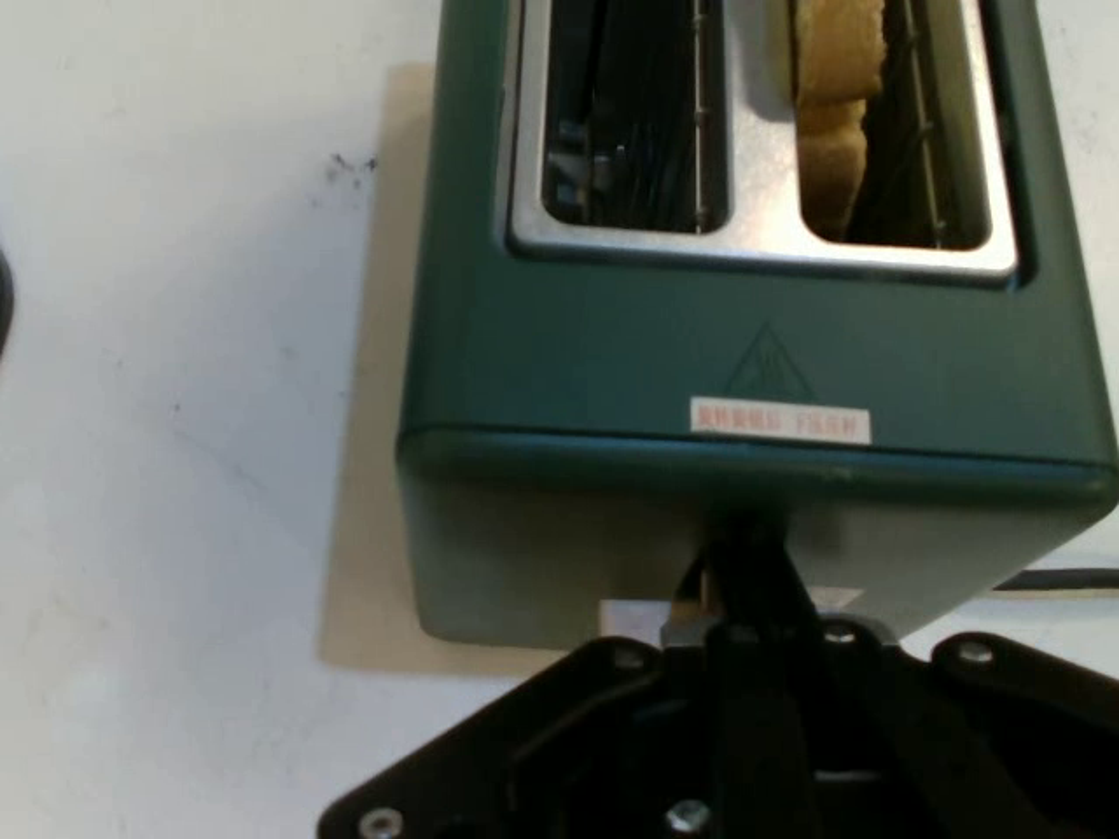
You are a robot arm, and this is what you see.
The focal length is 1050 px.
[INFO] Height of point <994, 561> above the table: 4.9 in
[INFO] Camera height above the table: 12.4 in
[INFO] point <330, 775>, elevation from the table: 0.0 in
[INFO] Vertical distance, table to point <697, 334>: 6.2 in
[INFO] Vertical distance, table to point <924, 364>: 6.2 in
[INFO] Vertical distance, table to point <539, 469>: 6.0 in
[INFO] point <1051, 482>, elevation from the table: 6.1 in
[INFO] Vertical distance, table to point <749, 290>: 6.2 in
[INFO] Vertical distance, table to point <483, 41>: 6.1 in
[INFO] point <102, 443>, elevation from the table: 0.0 in
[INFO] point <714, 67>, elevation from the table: 5.9 in
